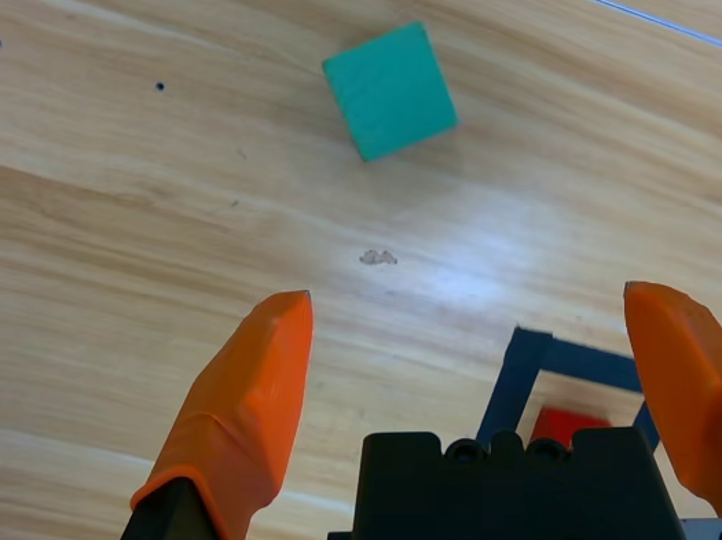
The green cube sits 20 centimetres from the camera.
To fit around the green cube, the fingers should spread 4 centimetres.
